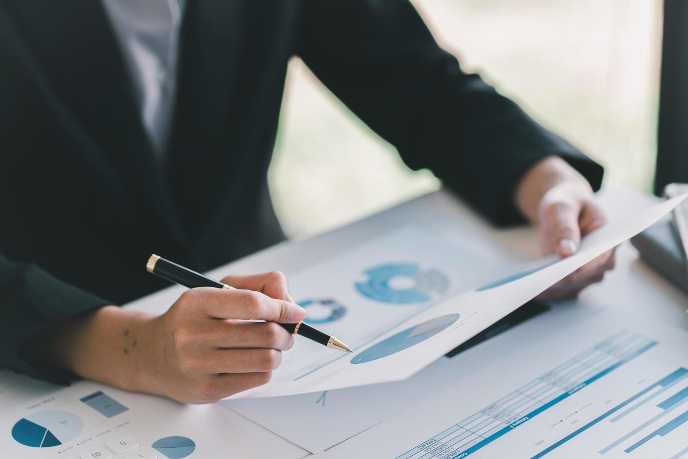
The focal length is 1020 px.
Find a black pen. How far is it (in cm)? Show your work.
Position in the image: (206, 281)
Edges: (148, 259), (350, 351)
Apparent size = sqrt((350 - 148)^2 + (351 - 259)^2) = 222 px
Real size ≈ 13.0 cm
Depth = focal length * real size / apparent size = 1020 * 13.0 / 222 = 59.7 cm
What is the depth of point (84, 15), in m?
0.718
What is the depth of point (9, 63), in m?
0.711
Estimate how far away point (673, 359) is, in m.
0.611
